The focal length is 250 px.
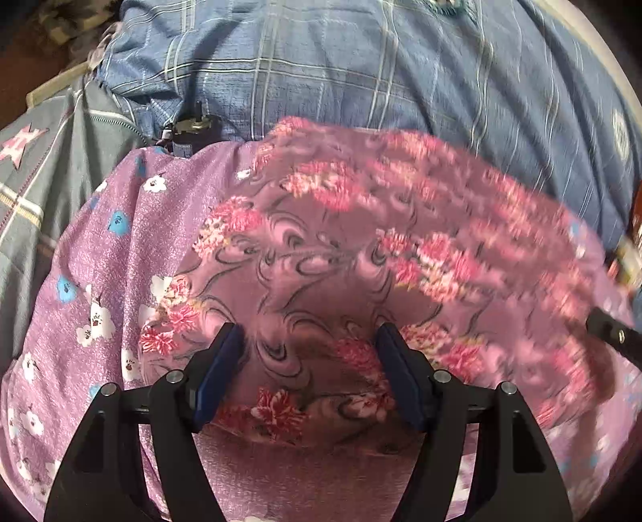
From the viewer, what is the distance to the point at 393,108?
0.810 feet

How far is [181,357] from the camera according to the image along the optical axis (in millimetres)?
100

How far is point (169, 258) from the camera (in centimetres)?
14.3

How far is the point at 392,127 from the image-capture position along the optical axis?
0.259 metres

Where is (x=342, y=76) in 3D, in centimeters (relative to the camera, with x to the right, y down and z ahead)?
(4.0, -22.6, 23.4)

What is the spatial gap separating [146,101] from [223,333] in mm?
371

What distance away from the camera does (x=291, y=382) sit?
10.0 cm

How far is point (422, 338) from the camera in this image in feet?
0.370

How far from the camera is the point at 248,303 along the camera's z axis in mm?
121

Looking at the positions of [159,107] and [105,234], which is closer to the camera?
[105,234]

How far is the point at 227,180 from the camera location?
201mm

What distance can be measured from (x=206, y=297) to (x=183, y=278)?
0.024 m

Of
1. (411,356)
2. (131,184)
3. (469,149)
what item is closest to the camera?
(411,356)

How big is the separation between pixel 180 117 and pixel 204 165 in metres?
0.140

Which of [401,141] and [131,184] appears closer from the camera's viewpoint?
[131,184]

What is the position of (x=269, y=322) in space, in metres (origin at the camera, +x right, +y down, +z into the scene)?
(-0.019, 0.028, 0.114)

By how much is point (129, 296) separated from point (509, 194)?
14.81 inches

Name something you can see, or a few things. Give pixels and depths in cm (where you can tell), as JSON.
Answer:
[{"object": "purple sheet", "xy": [104, 257], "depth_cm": 12.4}, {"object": "flowered cloth", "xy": [341, 249]}, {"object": "blue checked quilt", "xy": [361, 64], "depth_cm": 22.1}]
